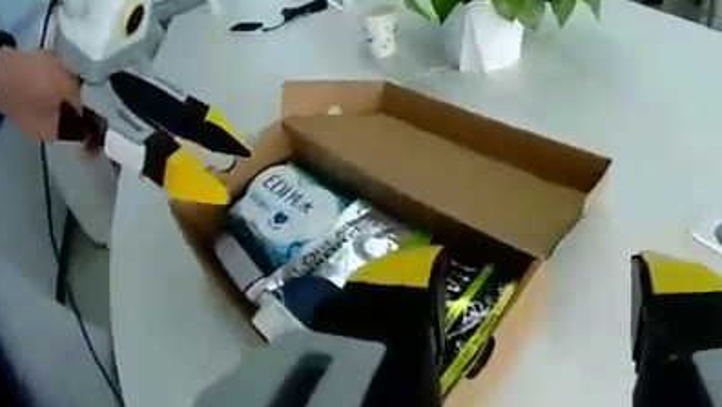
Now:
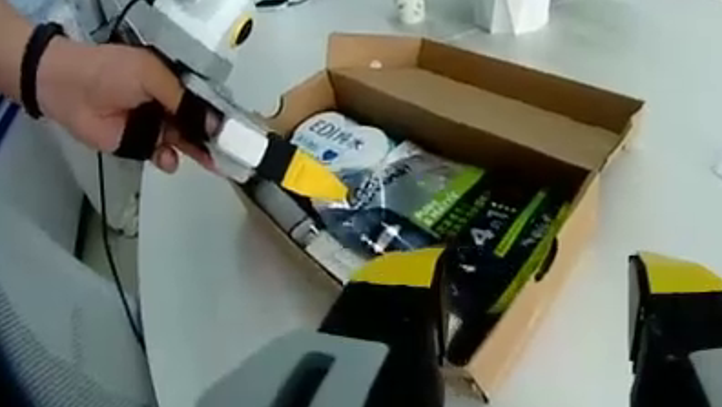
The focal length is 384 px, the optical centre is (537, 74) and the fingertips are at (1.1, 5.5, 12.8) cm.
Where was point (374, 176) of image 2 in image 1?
[323, 241]
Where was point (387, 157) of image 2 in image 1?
[336, 222]
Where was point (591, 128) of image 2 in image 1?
[554, 187]
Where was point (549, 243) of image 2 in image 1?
[488, 335]
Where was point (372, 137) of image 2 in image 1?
[322, 202]
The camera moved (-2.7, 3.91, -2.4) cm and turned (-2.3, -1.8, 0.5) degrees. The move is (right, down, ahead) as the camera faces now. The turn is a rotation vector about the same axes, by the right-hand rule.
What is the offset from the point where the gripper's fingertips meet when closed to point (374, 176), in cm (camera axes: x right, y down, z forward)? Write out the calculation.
Match in image 1: (323, 241)
Lens distortion: too large to triangulate
Depth by eye ≈ 26.9 cm
Right of the camera ≈ -12.5 cm
Down from the camera ≈ 7.8 cm
Offset = (right, down, depth) - fingertips = (-12.5, 7.8, 26.9) - (1.1, 5.5, 12.8) = (-13.6, 2.3, 14.1) cm
Between the fingers? no
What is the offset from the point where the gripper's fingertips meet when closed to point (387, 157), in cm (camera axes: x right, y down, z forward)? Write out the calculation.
Match in image 1: (336, 222)
Lens distortion: too large to triangulate
Depth by eye ≈ 29.1 cm
Right of the camera ≈ -12.2 cm
Down from the camera ≈ 6.8 cm
Offset = (right, down, depth) - fingertips = (-12.2, 6.8, 29.1) - (1.1, 5.5, 12.8) = (-13.3, 1.3, 16.3) cm
Between the fingers? no
